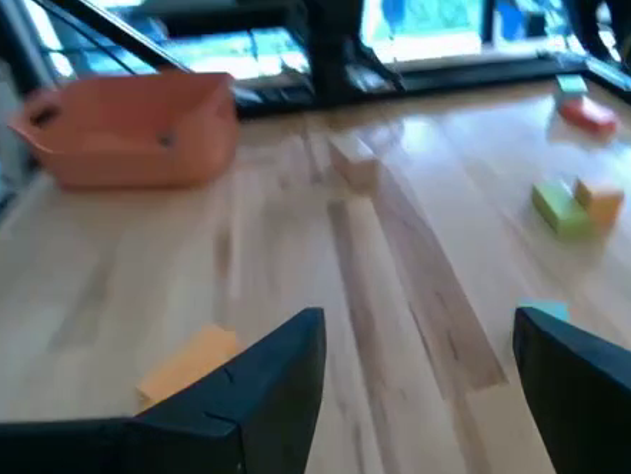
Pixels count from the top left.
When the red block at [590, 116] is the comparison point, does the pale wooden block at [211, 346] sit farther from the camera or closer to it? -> closer
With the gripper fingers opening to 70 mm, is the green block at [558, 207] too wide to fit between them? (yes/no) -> no
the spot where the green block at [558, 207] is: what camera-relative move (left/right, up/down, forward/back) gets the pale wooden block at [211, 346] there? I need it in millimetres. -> 261 to the right, 97 up, 105 forward
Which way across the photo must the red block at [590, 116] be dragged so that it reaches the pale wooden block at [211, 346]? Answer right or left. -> left
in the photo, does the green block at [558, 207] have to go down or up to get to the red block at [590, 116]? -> up
